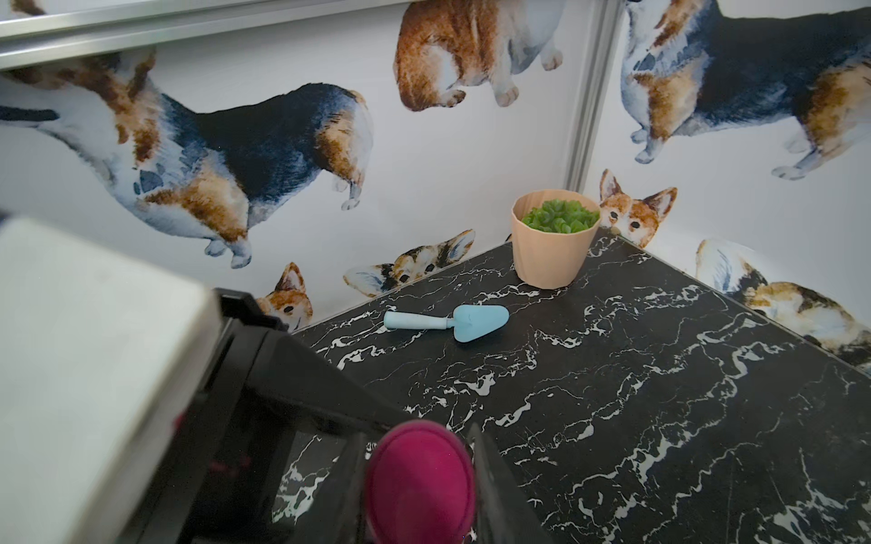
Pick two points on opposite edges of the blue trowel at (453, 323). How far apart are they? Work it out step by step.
True size ≈ 18.7 cm
Edges: (384, 323), (505, 323)
Size in the image = 505 - 384 = 121 px
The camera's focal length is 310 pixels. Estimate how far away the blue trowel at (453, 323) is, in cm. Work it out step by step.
Depth = focal length × true size / size in the image = 310 × 18.7 / 121 = 47.9 cm
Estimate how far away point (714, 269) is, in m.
0.515
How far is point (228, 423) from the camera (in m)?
0.085
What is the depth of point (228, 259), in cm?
46.1
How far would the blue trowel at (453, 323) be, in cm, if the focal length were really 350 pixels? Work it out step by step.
Depth = focal length × true size / size in the image = 350 × 18.7 / 121 = 54.1 cm
